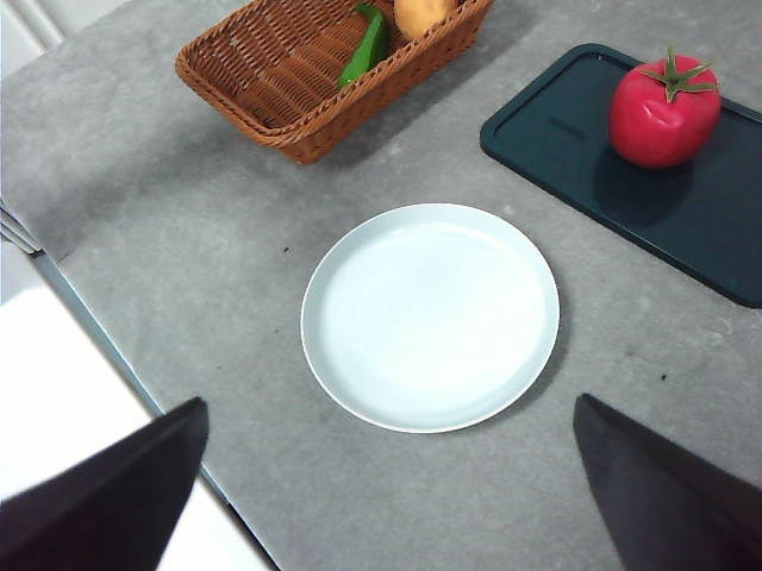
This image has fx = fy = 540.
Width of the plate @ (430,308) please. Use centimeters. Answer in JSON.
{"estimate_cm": 18.5}

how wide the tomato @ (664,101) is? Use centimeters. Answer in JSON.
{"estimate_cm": 7.4}

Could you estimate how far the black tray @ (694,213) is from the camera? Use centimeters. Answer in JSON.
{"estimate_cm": 40.2}

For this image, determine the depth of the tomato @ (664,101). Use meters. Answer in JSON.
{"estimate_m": 0.380}

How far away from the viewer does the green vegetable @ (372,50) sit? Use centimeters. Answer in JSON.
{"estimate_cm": 50.8}

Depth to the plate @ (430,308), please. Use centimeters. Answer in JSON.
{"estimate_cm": 40.2}

